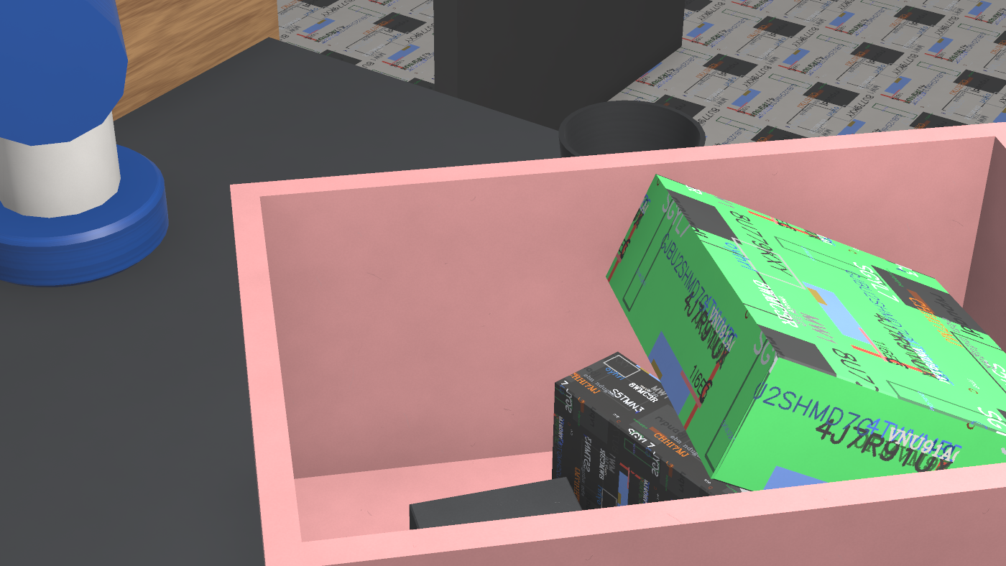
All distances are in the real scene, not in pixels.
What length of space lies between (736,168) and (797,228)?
0.143 feet

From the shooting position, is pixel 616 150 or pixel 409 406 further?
pixel 616 150

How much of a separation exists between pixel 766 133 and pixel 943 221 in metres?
2.254

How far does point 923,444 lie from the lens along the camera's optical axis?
662 millimetres

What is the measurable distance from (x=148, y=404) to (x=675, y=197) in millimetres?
324

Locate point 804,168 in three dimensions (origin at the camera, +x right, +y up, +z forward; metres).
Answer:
(0.144, 0.055, 0.823)

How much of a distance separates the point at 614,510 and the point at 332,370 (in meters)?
0.269

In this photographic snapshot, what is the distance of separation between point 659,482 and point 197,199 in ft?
1.519

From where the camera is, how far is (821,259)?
0.792 metres

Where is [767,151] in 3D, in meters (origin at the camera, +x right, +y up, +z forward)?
(0.126, 0.062, 0.817)

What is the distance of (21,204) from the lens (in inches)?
40.02

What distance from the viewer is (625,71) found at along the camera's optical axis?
3197mm

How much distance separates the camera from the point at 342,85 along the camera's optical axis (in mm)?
1242

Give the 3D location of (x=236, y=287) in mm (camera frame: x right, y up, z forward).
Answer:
(-159, -3, 1021)

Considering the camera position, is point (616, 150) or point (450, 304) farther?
point (616, 150)

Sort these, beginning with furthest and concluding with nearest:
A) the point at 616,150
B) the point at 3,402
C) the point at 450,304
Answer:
the point at 616,150 > the point at 3,402 > the point at 450,304

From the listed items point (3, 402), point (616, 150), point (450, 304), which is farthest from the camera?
point (616, 150)

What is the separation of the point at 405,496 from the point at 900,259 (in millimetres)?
275

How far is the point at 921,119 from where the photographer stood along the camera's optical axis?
313.4 centimetres

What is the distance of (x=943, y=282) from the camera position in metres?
0.876

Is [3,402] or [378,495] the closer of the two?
[378,495]

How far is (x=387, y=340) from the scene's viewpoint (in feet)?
2.737

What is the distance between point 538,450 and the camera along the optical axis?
0.890 meters
